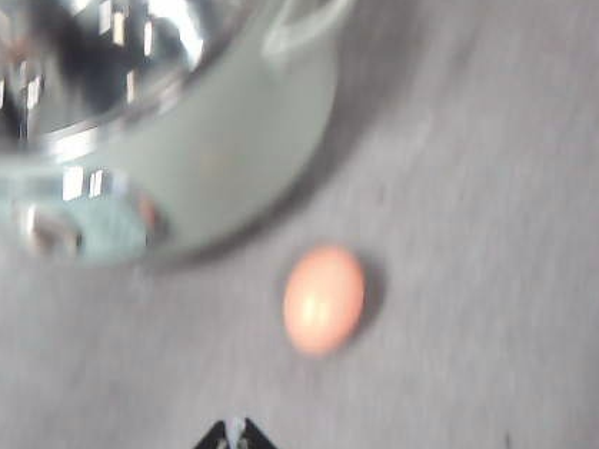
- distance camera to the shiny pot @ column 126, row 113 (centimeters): 30
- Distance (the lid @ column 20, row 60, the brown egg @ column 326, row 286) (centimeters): 28
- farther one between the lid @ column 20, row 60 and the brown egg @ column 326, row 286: lid
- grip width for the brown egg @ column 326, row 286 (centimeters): 4
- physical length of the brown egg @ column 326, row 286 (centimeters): 6
